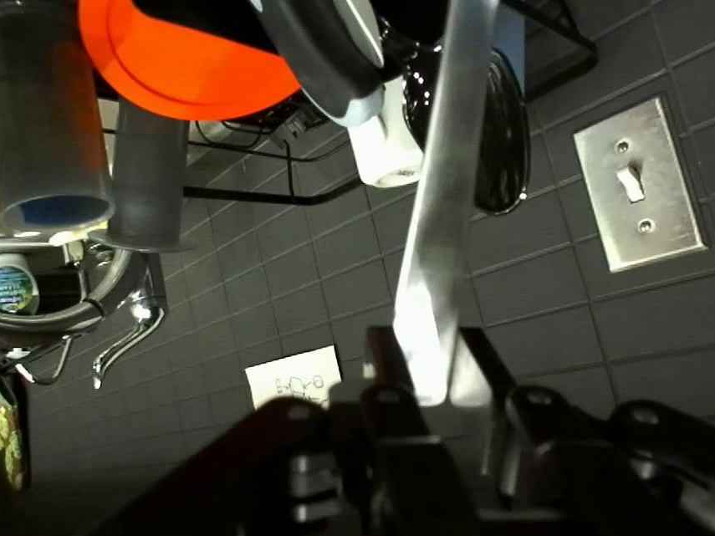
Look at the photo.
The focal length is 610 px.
**Question:** Laying a cloth over one half of the frame, left or right, which half leaves the light switch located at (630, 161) uncovered?
**Answer:** left

**Question:** If I push the light switch from its right side, will it move away from the centre or toward the centre of the photo?
**Answer:** toward the centre

